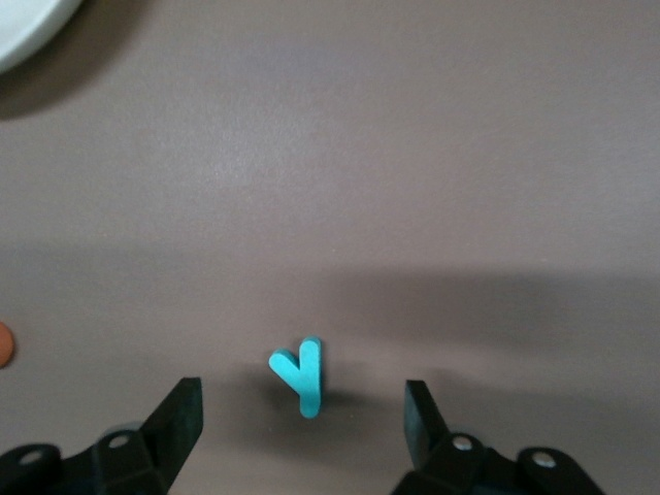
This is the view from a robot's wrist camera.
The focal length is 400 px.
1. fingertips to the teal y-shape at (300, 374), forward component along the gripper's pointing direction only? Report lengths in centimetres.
1.1 cm
